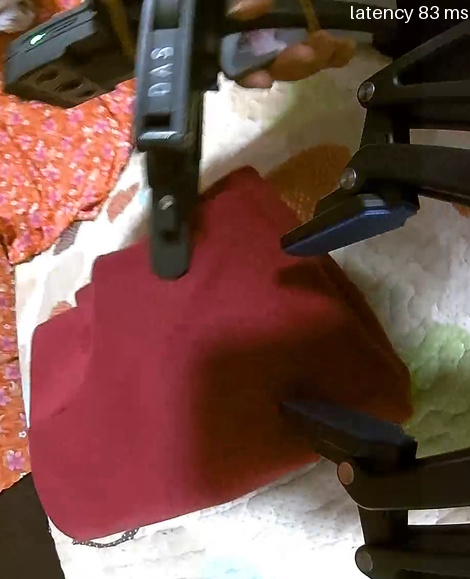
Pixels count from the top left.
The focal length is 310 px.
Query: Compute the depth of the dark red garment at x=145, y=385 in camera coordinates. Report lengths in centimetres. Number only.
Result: 16.2
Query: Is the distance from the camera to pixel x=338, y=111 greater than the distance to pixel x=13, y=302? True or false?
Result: False.
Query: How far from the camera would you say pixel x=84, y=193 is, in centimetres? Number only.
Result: 45.6
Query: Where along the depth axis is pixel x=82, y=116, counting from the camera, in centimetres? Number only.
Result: 46.6
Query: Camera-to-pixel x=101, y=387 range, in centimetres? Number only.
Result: 17.8
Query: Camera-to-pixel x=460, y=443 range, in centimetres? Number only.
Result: 10.9
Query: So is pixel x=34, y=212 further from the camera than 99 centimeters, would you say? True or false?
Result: False.
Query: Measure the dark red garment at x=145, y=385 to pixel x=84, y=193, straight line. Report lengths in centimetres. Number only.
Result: 41.2
